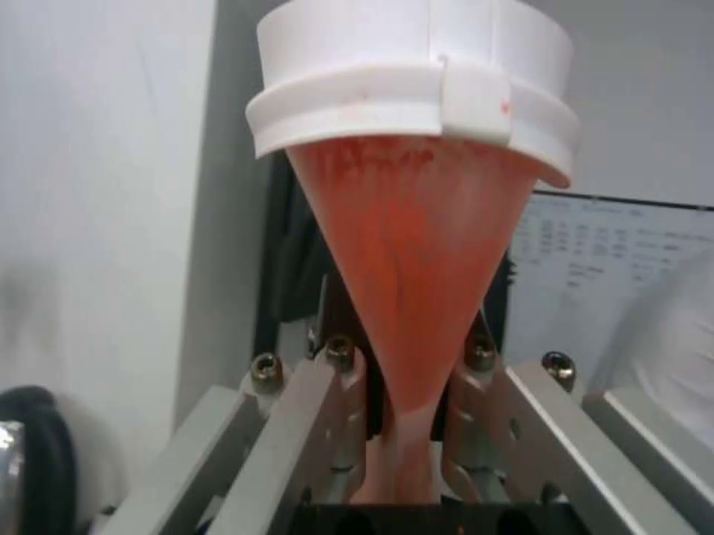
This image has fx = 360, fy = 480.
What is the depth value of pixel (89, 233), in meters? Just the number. 0.686
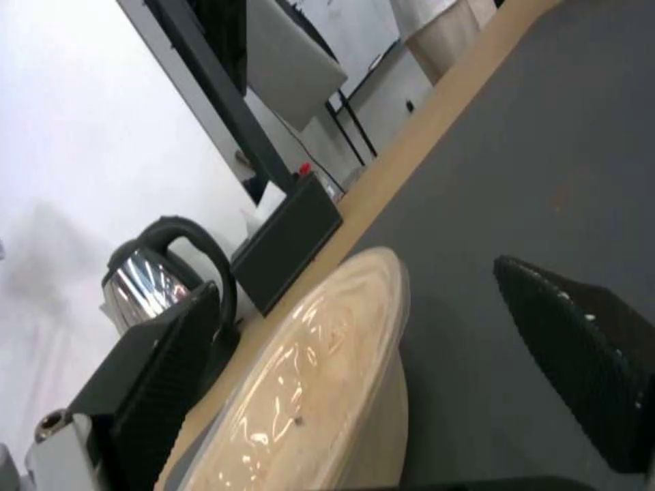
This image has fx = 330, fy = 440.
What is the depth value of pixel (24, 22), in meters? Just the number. 0.609
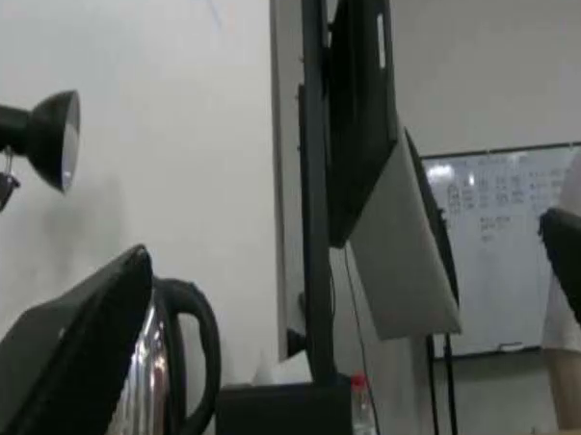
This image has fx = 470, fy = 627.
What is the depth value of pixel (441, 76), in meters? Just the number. 3.129
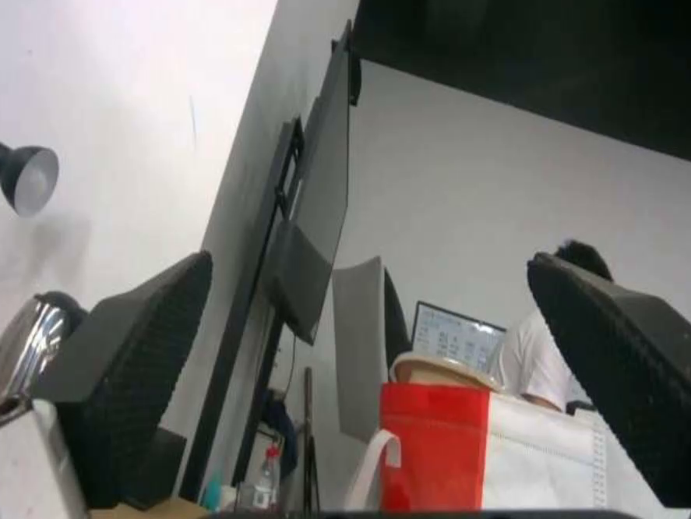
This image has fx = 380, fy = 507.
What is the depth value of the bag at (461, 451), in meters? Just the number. 0.341
